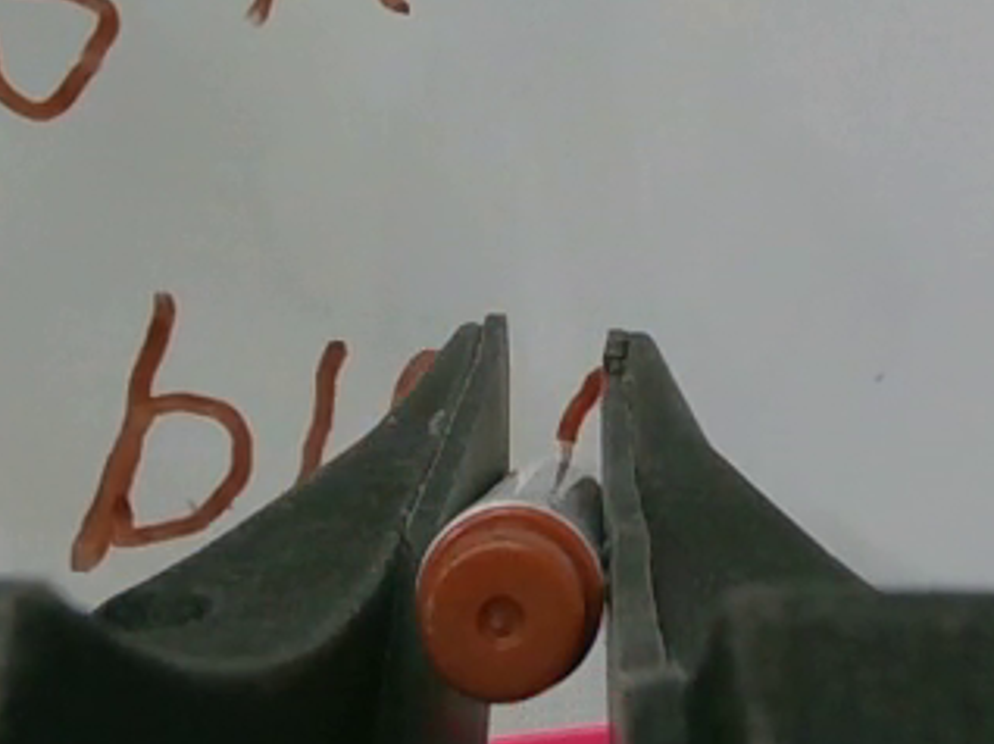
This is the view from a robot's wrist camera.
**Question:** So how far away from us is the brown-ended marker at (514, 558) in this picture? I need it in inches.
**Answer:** 3.2 in

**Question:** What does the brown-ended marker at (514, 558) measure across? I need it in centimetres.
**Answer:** 1.1 cm

